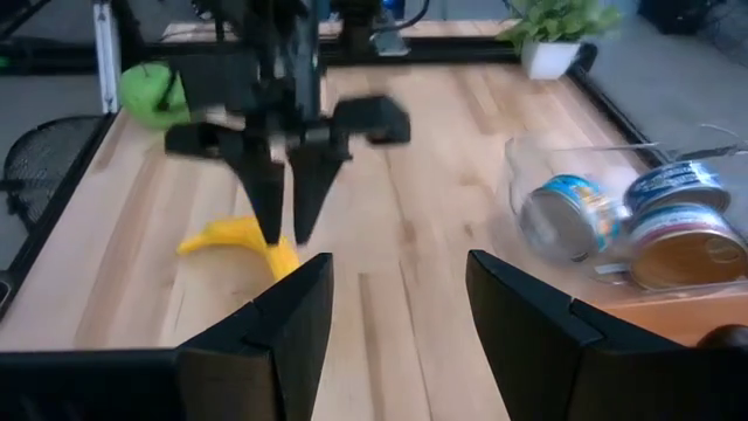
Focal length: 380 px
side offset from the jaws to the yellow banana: Left 147 millimetres
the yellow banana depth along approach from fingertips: 256 millimetres
